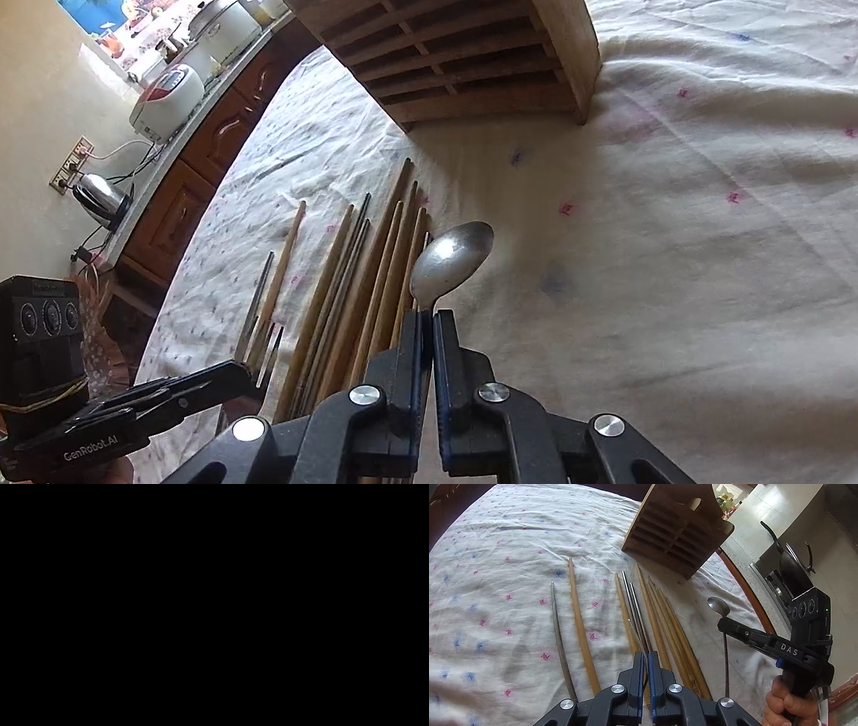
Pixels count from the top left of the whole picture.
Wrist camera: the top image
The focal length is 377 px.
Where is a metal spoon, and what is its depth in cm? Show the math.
Position in the image: (450, 259)
Edge pixels: (432, 240), (466, 281)
Apparent size = sqrt((466 - 432)**2 + (281 - 240)**2) = 53 px
Actual size ~ 1.9 cm
Depth = focal length * actual size / apparent size = 377 * 1.9 / 53 = 13.5 cm
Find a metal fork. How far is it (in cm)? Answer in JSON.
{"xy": [269, 352], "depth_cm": 19.9}
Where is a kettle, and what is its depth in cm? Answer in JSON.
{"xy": [99, 195], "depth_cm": 83.2}
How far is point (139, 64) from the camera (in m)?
1.268
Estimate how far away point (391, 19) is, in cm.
16.3
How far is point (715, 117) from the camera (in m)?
0.118
